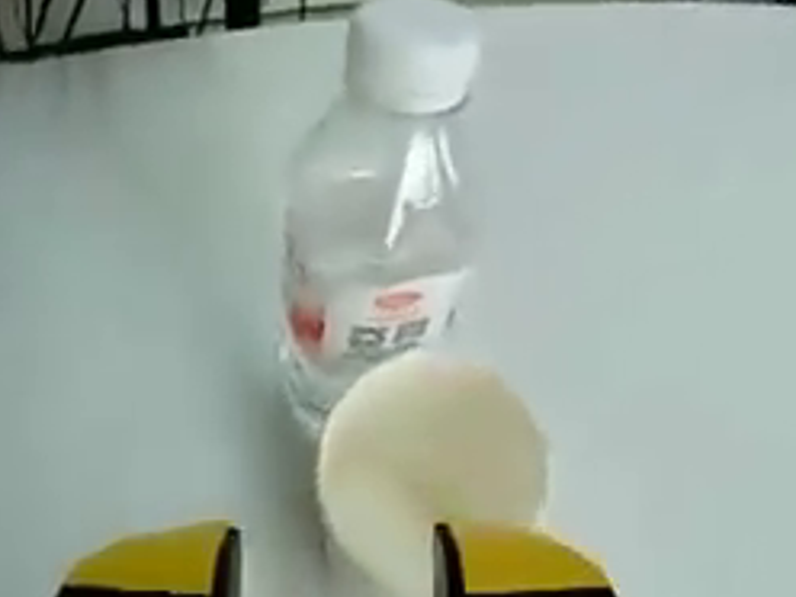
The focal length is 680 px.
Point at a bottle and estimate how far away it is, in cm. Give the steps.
Location: (373, 194)
Edge pixels: (286, 209), (466, 215)
Size in the image = √((466 - 286)² + (215 - 209)²) = 180 px
Real size ≈ 5.0 cm
Distance = focal length · real size / size in the image = 680 · 5.0 / 180 = 18.9 cm
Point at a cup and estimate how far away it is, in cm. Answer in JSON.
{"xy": [431, 444], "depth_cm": 19.8}
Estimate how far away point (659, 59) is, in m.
0.510
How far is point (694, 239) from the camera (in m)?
0.359
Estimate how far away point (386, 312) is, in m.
0.191
